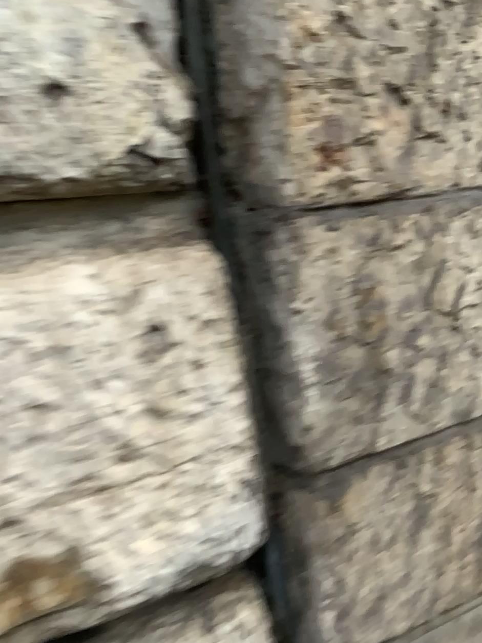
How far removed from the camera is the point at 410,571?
1.06m

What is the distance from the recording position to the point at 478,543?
1134 millimetres

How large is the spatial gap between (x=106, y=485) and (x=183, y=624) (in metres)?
0.22

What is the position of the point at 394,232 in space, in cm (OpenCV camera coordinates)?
(18, -11, 98)

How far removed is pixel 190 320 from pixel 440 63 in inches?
17.5

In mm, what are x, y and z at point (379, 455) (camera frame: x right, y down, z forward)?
(167, 162, 1011)

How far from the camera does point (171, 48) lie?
93cm

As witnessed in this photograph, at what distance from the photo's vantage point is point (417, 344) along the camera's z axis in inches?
40.4

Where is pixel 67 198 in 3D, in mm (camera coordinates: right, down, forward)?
(-189, -135, 891)

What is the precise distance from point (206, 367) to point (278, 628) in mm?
366

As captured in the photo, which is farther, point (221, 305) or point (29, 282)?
point (221, 305)

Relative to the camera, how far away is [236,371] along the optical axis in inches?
37.0

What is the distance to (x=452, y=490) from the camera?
43.0 inches

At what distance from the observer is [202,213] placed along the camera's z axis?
3.17 feet

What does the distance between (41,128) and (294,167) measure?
0.90 feet

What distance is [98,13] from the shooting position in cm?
85

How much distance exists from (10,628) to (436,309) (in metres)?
0.61

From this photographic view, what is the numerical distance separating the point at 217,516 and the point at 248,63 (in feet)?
1.64

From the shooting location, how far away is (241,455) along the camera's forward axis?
0.94 meters
